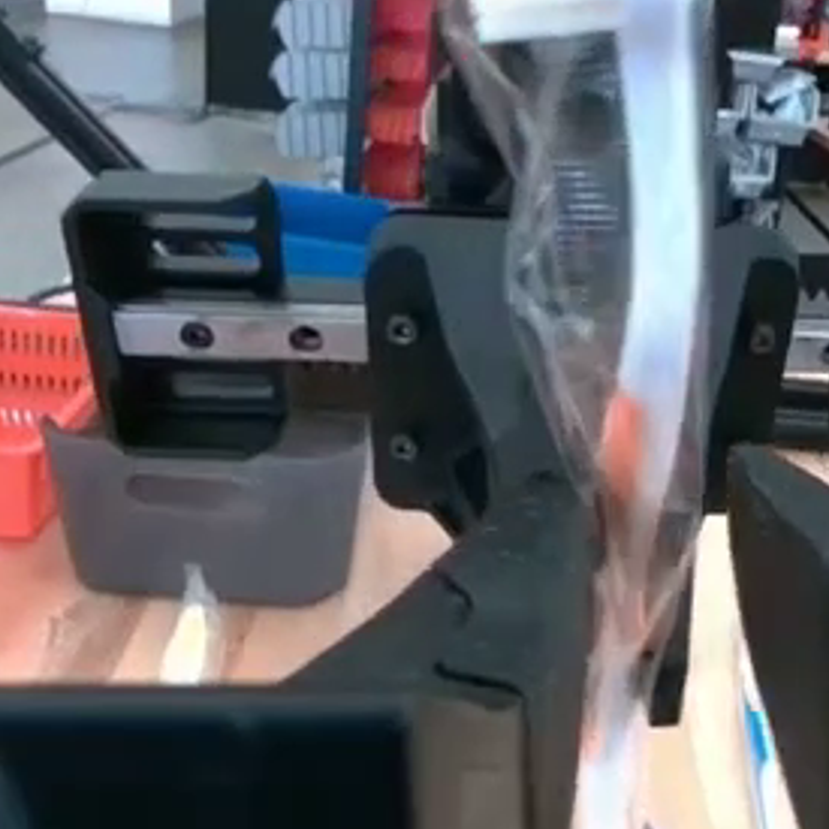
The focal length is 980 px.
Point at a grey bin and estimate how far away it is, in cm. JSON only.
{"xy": [245, 520], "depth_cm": 41.8}
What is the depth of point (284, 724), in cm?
3.5
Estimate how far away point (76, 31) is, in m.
4.785
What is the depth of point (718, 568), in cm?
50.8
